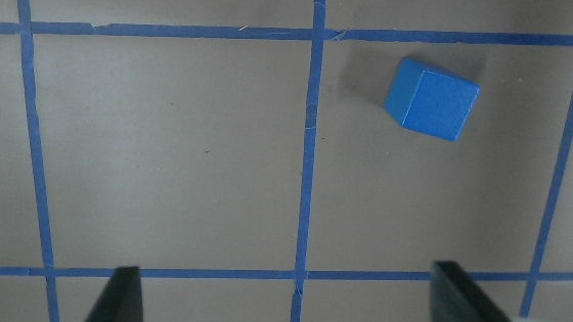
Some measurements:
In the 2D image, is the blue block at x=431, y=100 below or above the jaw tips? Above
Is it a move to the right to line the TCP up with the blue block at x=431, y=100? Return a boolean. True
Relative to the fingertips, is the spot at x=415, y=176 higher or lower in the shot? Higher
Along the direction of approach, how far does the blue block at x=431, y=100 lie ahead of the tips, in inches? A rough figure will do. 8
